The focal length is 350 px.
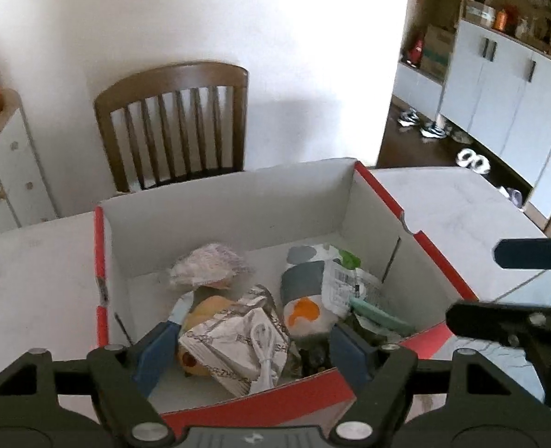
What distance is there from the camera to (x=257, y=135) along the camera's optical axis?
1.194 metres

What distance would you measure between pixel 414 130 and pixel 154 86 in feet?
7.359

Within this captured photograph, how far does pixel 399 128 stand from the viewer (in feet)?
8.424

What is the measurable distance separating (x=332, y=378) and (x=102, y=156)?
106.0 cm

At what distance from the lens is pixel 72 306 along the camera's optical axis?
331mm

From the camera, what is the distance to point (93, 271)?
0.369 m

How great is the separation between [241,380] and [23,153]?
933mm

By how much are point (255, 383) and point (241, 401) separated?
3.22 inches

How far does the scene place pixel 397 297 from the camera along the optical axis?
0.345 m

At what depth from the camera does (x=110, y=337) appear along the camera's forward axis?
0.207 metres

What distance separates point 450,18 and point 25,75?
9.290ft

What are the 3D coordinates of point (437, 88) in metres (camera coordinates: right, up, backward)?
(1.279, 1.068, -2.378)

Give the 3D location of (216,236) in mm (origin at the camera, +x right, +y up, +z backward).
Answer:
(-64, -13, -376)

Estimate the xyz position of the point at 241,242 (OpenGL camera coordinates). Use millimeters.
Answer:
(-39, -21, -395)

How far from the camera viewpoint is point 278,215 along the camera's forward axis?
38.7cm

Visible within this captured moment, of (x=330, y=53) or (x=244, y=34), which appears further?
(x=330, y=53)

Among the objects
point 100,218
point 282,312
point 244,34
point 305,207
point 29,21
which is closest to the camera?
point 100,218

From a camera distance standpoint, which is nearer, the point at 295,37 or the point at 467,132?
the point at 295,37

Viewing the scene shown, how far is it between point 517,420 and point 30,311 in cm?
42.8

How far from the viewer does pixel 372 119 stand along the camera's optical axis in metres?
1.315

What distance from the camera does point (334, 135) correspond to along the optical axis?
1308 mm

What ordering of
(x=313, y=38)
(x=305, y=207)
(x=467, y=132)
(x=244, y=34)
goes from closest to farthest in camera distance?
(x=305, y=207) < (x=244, y=34) < (x=313, y=38) < (x=467, y=132)

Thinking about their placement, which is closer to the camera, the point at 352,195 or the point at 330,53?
the point at 352,195
